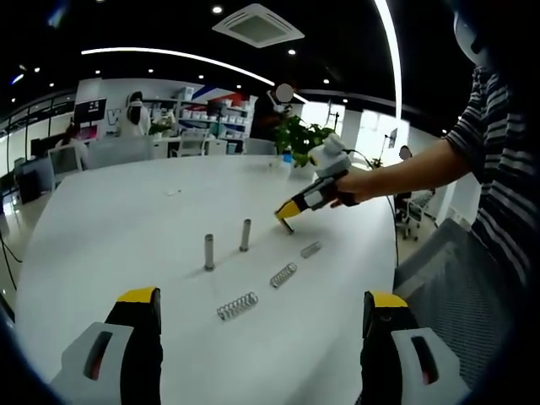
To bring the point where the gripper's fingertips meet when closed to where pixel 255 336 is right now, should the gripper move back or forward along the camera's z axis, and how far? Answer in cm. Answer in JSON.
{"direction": "forward", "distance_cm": 4.3}

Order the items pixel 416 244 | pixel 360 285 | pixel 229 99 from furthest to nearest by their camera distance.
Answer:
pixel 229 99, pixel 416 244, pixel 360 285

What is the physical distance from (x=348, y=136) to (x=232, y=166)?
493.0 centimetres

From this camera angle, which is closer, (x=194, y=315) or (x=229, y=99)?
(x=194, y=315)

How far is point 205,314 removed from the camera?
173 millimetres

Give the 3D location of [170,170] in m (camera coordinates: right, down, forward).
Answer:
(-0.441, -0.180, 0.726)

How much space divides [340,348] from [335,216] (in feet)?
1.337

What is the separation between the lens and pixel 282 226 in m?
0.402

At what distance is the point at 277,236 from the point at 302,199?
0.304ft

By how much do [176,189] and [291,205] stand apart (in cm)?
38.0

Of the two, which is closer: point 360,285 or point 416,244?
point 360,285

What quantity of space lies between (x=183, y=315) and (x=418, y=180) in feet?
1.402

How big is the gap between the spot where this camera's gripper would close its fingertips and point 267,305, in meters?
0.108

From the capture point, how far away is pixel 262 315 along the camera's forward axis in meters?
0.188

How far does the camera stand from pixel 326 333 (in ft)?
0.550

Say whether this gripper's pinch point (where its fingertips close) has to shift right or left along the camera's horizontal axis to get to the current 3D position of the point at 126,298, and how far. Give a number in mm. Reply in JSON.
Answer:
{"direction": "left", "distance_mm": 85}

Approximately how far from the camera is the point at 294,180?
0.857 m

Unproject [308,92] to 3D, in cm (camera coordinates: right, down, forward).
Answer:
(136.2, -378.8, 478.7)

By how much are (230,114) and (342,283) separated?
5.734m

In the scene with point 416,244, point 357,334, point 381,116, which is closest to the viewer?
point 357,334

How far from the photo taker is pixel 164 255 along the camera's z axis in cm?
24.7

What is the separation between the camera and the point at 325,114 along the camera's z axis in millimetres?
4898

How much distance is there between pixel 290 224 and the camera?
0.424 meters

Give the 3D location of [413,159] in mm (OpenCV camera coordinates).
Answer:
(285, -95, 249)

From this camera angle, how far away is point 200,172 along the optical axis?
2.438 feet

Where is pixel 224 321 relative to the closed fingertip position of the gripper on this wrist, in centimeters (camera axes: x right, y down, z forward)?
(-5.2, 7.0, 5.4)

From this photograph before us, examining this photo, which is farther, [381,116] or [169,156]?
[381,116]
